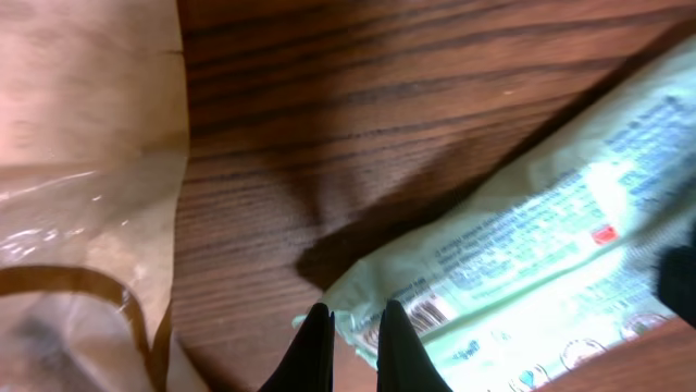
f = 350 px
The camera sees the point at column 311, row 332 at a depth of 7.3 centimetres.
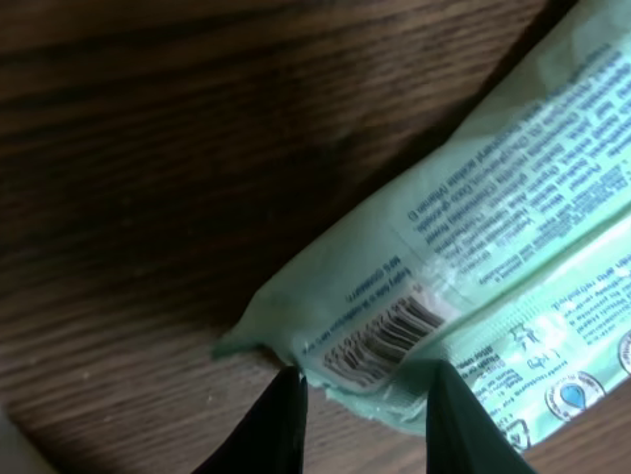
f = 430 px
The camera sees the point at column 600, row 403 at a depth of 13.2 centimetres.
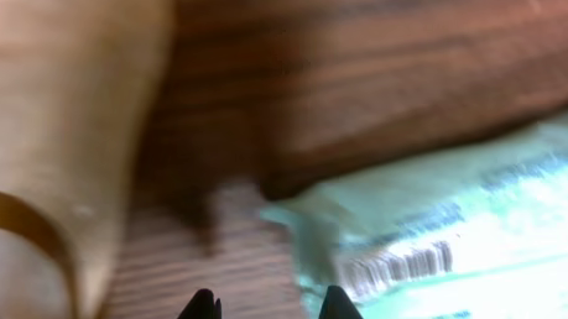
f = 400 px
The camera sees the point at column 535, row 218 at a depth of 8.2 centimetres.
